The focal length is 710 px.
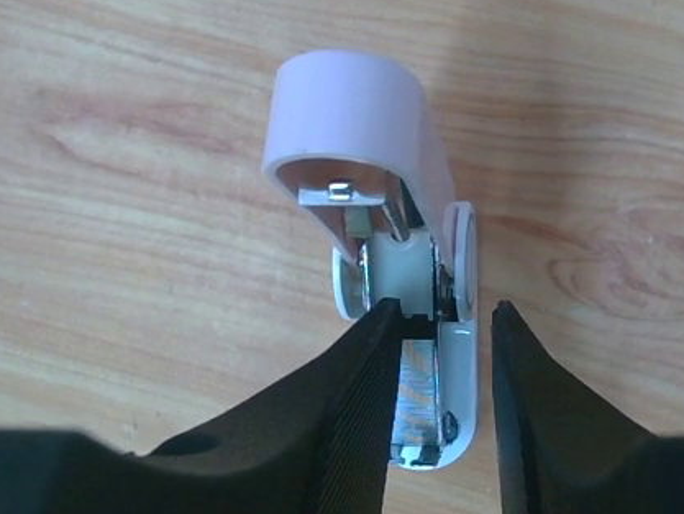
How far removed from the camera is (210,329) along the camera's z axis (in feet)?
0.607

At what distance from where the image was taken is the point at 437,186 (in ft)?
0.418

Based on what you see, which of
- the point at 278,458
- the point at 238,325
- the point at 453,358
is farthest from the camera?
the point at 238,325

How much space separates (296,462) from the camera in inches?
2.75

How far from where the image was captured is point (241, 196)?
0.174 m

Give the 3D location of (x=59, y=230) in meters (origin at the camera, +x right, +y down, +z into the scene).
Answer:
(-0.068, -0.007, 0.189)

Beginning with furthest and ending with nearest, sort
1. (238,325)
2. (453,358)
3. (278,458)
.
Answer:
(238,325)
(453,358)
(278,458)

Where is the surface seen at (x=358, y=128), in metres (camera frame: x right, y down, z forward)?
(0.003, -0.019, 0.105)

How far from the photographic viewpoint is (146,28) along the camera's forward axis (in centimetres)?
17.0

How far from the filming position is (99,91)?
6.97 inches

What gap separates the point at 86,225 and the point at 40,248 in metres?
0.014

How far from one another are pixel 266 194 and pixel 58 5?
0.064 m

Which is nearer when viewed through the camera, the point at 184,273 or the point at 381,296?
the point at 381,296

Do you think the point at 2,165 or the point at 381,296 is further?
the point at 2,165

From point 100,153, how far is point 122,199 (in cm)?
1.2

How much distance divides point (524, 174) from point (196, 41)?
0.081 metres

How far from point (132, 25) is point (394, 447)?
0.377 feet

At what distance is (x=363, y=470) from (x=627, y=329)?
8.5 cm

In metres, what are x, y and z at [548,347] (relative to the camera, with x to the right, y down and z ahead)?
(0.049, 0.022, 0.164)

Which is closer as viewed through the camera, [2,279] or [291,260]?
[291,260]

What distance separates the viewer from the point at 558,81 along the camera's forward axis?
149 mm

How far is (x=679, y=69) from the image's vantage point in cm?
14.1

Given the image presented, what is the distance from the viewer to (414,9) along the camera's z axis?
15.3 centimetres
